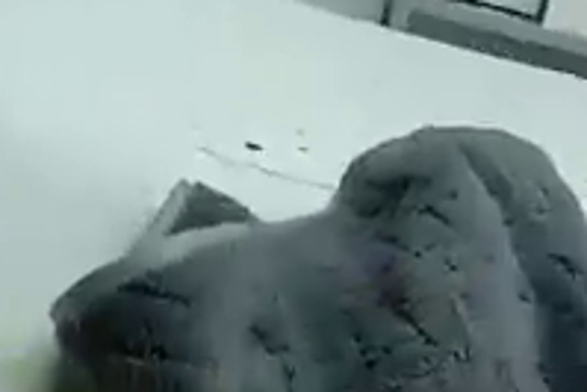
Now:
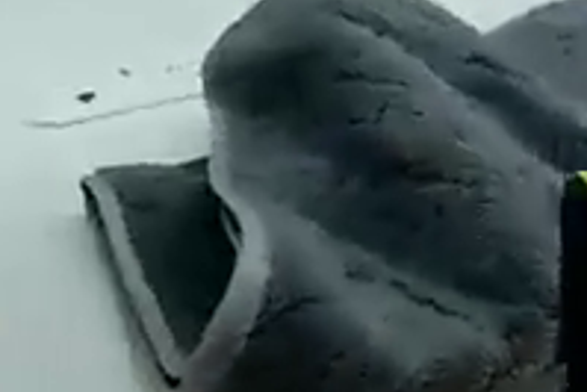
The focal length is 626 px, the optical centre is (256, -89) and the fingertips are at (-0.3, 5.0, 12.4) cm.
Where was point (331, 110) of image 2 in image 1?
[399, 233]
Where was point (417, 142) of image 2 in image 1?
[426, 285]
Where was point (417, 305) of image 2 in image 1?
out of view
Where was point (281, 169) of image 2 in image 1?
[312, 256]
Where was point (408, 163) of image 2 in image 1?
[406, 299]
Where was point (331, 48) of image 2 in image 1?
[438, 183]
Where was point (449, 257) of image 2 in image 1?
[357, 386]
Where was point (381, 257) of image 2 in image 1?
[302, 340]
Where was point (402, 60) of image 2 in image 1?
[490, 222]
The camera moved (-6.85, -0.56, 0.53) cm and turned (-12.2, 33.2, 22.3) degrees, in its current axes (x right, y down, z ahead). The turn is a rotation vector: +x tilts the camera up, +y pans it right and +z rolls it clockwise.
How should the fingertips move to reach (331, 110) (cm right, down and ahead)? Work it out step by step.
In image 1: (399, 233)
Lens distortion: too large to triangulate
Estimated depth ≈ 20.0 cm
Right of the camera ≈ 2.5 cm
Down from the camera ≈ 6.6 cm
Offset = (right, down, depth) - fingertips = (2.5, 6.6, 20.0) - (-0.3, 5.0, 12.4) = (2.8, 1.6, 7.6) cm
Between the fingers? no
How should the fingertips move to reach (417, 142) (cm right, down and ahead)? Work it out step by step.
In image 1: (426, 285)
Lens distortion: too large to triangulate
Estimated depth ≈ 17.8 cm
Right of the camera ≈ 4.9 cm
Down from the camera ≈ 7.1 cm
Offset = (right, down, depth) - fingertips = (4.9, 7.1, 17.8) - (-0.3, 5.0, 12.4) = (5.2, 2.1, 5.4) cm
Between the fingers? no
